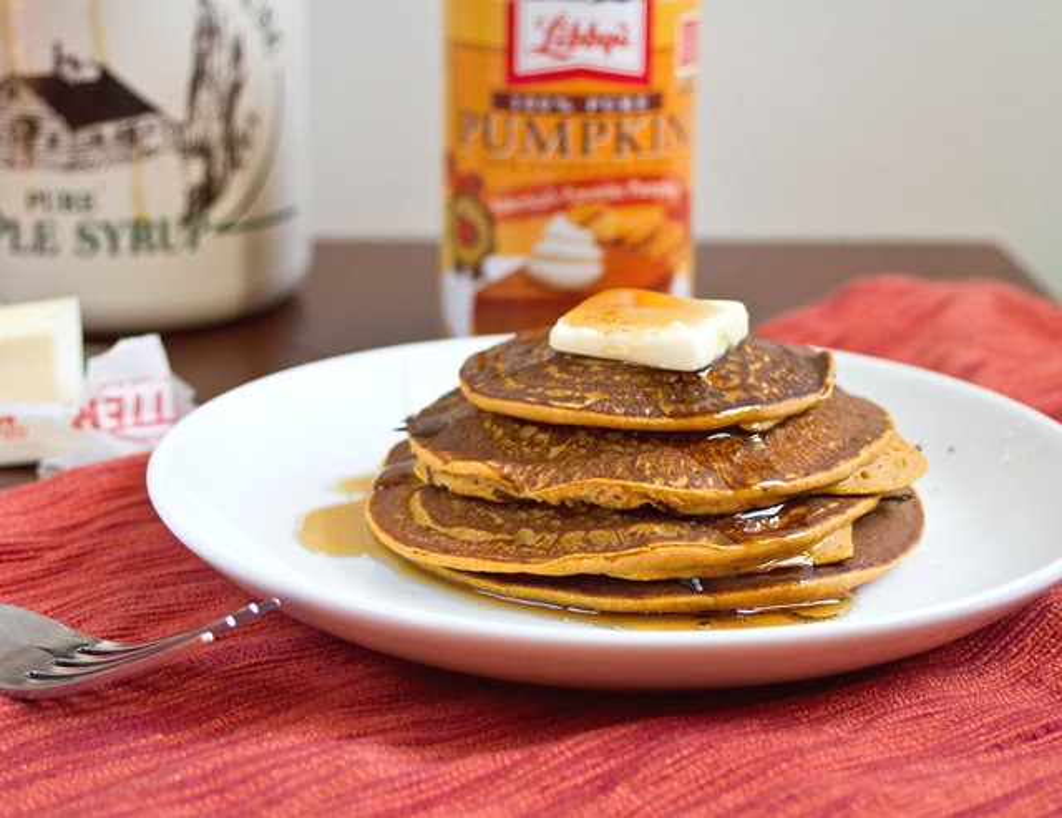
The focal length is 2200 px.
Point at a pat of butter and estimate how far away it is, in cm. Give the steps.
Position in the image: (651, 329)
Edge pixels: (553, 327), (747, 329)
Apparent size = sqrt((747 - 553)^2 + (329 - 327)^2) = 194 px
Real size ≈ 3.9 cm
Distance = focal length * real size / apparent size = 2200 * 3.9 / 194 = 44.2 cm
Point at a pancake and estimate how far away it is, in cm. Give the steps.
Position in the image: (740, 591)
Edge pixels: (422, 566), (915, 546)
Apparent size = sqrt((915 - 422)^2 + (566 - 546)^2) = 493 px
Real size ≈ 9.1 cm
Distance = focal length * real size / apparent size = 2200 * 9.1 / 493 = 40.6 cm
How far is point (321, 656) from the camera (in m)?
0.410
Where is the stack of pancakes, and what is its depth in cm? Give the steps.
Position in the image: (651, 480)
Edge pixels: (377, 480), (920, 475)
Apparent size = sqrt((920 - 377)^2 + (480 - 475)^2) = 543 px
Real size ≈ 10.4 cm
Distance = focal length * real size / apparent size = 2200 * 10.4 / 543 = 42.1 cm
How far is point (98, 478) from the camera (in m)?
0.490
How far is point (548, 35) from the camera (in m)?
0.569
